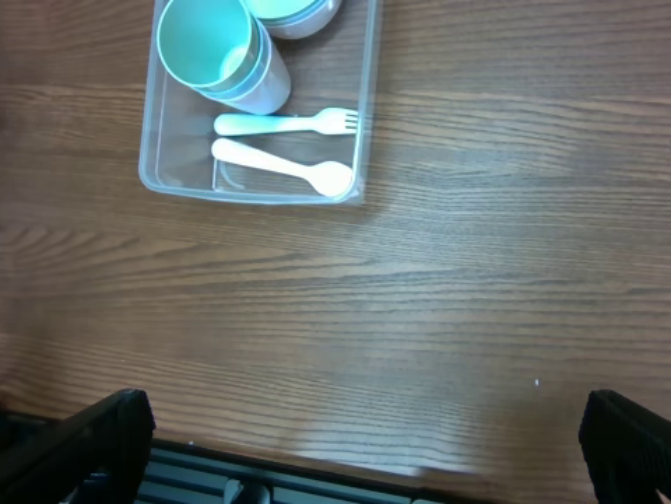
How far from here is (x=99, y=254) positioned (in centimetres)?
50.1

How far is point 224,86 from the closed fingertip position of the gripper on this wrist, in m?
0.317

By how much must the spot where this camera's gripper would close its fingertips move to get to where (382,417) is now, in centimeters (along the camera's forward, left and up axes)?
(32.6, -3.9, -12.0)

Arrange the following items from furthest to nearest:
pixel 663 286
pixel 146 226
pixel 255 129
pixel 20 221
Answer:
pixel 20 221
pixel 146 226
pixel 255 129
pixel 663 286

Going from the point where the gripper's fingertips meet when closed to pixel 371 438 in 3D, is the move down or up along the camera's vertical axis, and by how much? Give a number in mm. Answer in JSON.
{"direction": "down", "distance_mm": 140}

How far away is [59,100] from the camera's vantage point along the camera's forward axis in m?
0.522

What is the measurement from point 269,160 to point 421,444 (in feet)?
0.994

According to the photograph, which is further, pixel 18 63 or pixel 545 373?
pixel 18 63

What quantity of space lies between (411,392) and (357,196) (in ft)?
0.615

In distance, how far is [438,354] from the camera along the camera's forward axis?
41.1 cm

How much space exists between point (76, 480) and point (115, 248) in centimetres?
46.6

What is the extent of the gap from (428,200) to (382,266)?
7.5 cm

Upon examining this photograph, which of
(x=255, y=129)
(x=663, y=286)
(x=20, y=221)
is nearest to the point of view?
(x=663, y=286)

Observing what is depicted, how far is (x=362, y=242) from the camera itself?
1.418 feet

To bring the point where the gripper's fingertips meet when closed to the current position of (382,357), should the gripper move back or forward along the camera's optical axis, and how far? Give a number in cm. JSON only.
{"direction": "forward", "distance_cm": 32.8}

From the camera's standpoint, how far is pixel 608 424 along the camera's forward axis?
0.269ft

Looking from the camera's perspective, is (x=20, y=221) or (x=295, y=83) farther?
(x=20, y=221)

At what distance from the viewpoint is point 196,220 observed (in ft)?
1.559

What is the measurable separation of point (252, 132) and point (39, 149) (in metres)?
0.262

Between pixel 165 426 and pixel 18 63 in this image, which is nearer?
pixel 165 426

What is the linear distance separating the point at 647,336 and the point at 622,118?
19.0cm

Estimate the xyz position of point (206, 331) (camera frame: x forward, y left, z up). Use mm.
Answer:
(467, 130, -80)

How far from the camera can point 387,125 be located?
431mm

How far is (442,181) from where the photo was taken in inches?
16.39

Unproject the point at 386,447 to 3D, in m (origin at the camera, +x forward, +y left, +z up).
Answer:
(0.418, -0.048, -0.181)

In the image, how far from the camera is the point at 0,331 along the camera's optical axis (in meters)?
0.528

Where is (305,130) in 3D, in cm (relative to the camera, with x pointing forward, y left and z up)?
(45.0, 2.9, 12.0)
